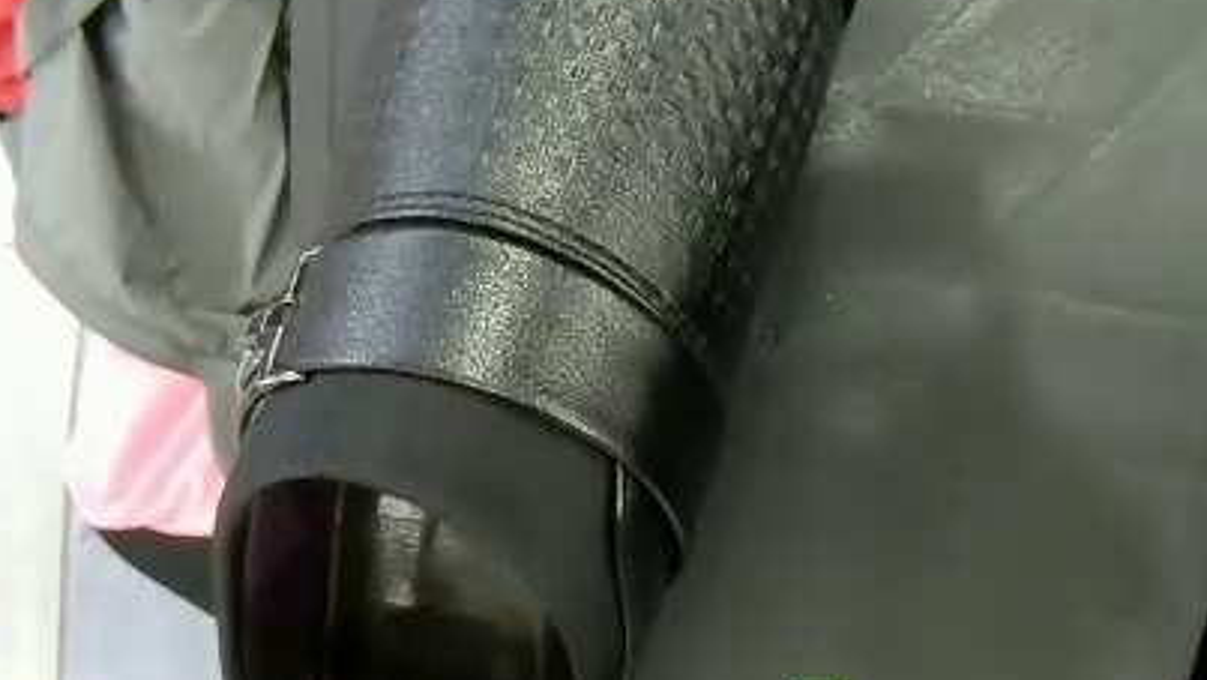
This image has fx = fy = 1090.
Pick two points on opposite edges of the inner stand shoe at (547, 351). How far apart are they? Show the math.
True size ≈ 6.8 cm
Opposite edges: (295, 275), (722, 405)
Size in the image = √((722 − 295)² + (405 − 275)²) = 446 px
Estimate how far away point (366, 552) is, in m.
0.209
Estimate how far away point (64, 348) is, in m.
1.538
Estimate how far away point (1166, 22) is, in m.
0.176
